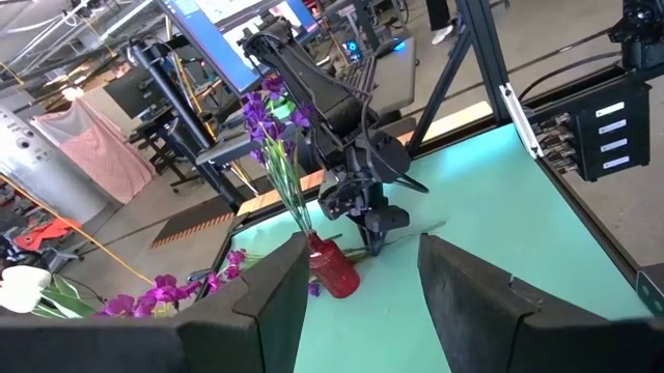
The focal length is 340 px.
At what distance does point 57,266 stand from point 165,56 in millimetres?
4724

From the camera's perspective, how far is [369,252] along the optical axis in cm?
60.7

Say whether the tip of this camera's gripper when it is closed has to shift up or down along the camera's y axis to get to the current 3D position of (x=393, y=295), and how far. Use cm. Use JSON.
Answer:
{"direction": "down", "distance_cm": 14.5}

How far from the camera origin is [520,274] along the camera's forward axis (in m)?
0.443

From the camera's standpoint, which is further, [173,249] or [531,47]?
[173,249]

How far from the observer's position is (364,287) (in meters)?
0.558

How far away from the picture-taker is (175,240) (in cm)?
333.0

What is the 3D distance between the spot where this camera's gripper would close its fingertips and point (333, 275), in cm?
44.4

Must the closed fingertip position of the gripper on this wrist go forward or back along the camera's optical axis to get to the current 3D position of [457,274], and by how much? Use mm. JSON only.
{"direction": "back", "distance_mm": 31}

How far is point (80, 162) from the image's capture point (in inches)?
193.68

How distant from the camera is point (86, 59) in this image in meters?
5.098

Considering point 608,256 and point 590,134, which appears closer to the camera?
point 608,256

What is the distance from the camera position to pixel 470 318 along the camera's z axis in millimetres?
74

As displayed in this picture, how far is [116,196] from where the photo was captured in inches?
206.31

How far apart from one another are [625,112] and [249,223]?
85.9cm

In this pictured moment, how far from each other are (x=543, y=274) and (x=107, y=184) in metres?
6.056

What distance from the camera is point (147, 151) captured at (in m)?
5.700

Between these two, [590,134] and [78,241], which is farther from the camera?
[78,241]

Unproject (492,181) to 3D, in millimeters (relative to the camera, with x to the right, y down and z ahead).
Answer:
(279, -14, 594)

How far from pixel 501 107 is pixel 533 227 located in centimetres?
27.6

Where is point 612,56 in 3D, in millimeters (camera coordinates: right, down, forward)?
(560, -269, 671)

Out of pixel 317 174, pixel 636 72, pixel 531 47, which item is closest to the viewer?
pixel 636 72

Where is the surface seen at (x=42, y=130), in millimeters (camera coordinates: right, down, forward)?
(-4086, -832, 4635)

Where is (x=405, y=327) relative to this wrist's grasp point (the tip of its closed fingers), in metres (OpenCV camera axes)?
(0.088, 0.174, 0.357)

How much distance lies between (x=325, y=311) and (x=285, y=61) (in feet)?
1.351

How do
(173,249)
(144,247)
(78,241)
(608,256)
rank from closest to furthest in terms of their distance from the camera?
1. (608,256)
2. (173,249)
3. (144,247)
4. (78,241)

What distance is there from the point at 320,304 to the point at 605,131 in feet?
2.095
